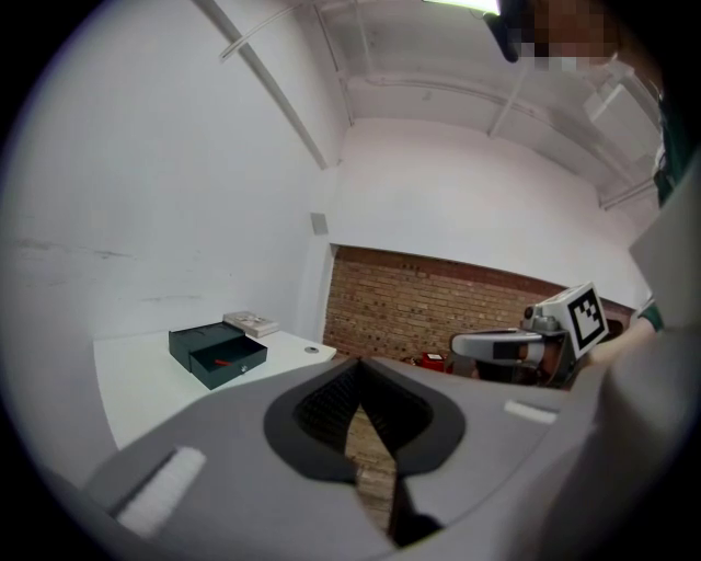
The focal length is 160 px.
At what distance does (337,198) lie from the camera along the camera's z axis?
60.83 inches

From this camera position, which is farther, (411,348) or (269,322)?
(411,348)

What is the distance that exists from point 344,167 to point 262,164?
3.381 feet

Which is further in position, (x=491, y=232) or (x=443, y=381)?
(x=491, y=232)

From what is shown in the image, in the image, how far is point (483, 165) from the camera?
125.9 cm

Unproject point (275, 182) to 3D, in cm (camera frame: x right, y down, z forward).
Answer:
(-50.5, -63.8, 93.5)

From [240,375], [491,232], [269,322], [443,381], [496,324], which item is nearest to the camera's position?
[443,381]

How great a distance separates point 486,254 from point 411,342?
1090 millimetres

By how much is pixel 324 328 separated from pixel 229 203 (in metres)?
1.417

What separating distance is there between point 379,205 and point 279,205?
2.893 feet

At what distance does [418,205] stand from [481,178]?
789 millimetres

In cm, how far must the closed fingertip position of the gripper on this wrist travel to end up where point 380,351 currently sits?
163.7

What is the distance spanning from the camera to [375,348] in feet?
5.219

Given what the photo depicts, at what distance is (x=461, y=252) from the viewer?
128.8 centimetres

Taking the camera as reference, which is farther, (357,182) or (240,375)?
(357,182)

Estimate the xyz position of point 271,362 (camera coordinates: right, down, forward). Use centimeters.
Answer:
(-29.9, 30.5, 53.5)

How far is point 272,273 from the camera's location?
109.0cm

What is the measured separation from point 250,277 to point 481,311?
198.7 cm

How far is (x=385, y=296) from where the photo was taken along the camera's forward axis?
5.250 feet

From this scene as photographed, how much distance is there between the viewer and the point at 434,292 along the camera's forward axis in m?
1.500

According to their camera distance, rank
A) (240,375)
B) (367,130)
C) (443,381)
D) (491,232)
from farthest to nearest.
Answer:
(367,130) → (491,232) → (240,375) → (443,381)

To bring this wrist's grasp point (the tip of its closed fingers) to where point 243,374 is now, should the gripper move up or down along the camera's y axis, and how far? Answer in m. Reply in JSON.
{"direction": "down", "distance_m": 0.237}

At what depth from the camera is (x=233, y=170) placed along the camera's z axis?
63.2 cm

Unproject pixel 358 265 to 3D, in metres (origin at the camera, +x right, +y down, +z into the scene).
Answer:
(0.064, -0.141, 1.676)

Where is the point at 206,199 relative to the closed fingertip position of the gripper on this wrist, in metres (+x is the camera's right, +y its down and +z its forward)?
(-0.654, -0.406, 0.437)

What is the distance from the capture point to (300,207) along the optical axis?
1268 mm

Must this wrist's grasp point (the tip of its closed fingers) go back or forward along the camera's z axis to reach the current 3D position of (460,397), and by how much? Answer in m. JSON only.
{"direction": "back", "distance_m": 0.060}
